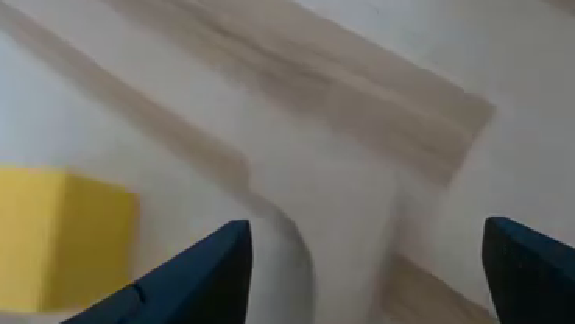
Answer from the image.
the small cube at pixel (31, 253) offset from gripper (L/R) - 7.0 cm to the left
